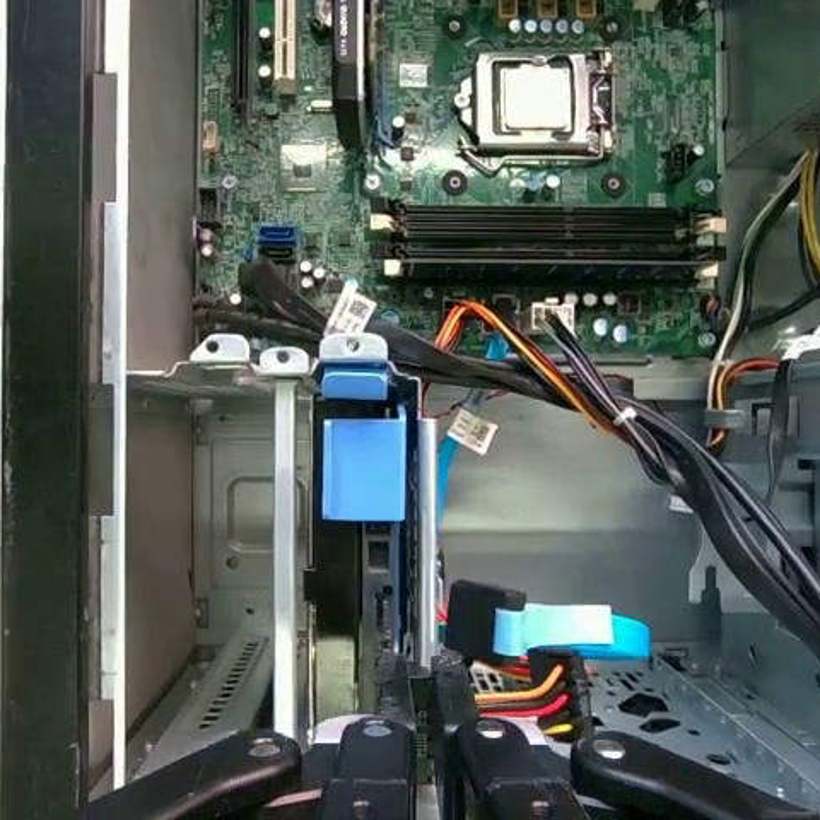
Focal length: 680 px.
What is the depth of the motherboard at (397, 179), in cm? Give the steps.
True size ≈ 24.5 cm
Opposite edges: (199, 179), (718, 179)
Size in the image = 718 - 199 = 519 px
Depth = focal length * true size / size in the image = 680 * 24.5 / 519 = 32.1 cm
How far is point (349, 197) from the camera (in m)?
0.315
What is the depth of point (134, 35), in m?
0.240
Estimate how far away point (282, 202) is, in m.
0.314
